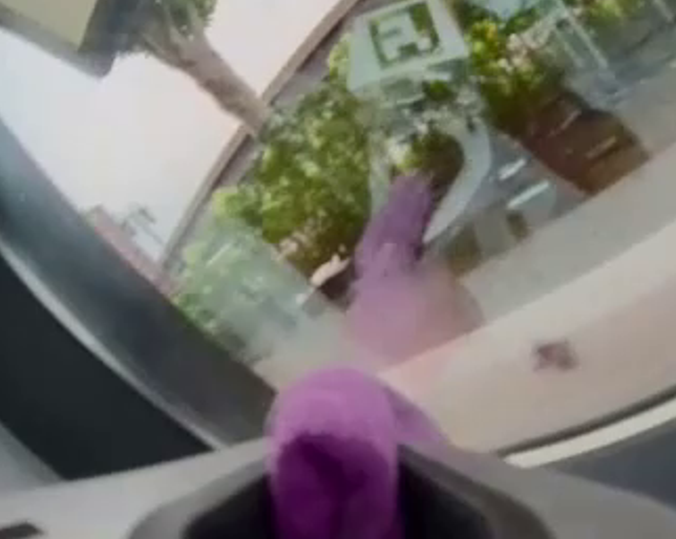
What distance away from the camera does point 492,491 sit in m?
0.060

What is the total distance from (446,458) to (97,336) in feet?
1.226

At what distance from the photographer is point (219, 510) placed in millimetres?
59

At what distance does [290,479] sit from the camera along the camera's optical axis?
0.074 meters

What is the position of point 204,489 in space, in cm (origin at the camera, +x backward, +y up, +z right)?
(-6.1, -5.1, -3.1)

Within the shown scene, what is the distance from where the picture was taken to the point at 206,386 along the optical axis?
1.225ft

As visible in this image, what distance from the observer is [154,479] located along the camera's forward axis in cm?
6.1

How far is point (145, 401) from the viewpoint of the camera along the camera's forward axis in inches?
11.97

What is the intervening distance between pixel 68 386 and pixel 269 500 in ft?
1.122

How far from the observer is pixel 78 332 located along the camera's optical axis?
28.6cm

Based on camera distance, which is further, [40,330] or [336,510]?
[40,330]

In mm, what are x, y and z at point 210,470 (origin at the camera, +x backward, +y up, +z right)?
(-71, -53, -33)

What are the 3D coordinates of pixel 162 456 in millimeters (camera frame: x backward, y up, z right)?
(-300, -212, -201)

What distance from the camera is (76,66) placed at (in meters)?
0.418

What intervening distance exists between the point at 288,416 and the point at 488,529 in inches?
2.27

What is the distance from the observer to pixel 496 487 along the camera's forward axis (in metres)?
0.062

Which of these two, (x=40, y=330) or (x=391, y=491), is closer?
(x=391, y=491)

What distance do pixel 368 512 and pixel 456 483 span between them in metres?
0.027

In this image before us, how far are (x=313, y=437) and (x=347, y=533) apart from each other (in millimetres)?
32
